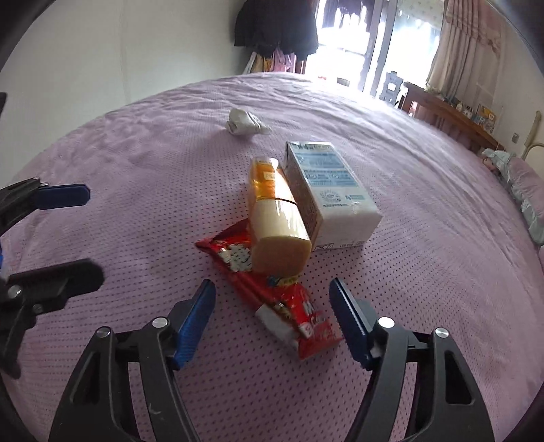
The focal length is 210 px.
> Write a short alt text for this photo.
A few small objects lie together on a bed in front of black gripper fingers.
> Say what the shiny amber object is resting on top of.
The red patterned item
> i need the depth for the amber bottle located at (276, 217)
[inches] No need to be exact. Tell me briefly.
Looks like 4 inches.
> Find the distance between the point located at (325, 190) and the camera. [inches] No need to be exact. Tell me briefly.
Somewhere near 6 inches.
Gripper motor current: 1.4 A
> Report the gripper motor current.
The gripper motor current is 1.4 A.
> For this image, determine the depth of the red snack wrapper located at (272, 291). [inches] No need to be exact. Tell me briefly.
I'd say 4 inches.
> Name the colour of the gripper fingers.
Black
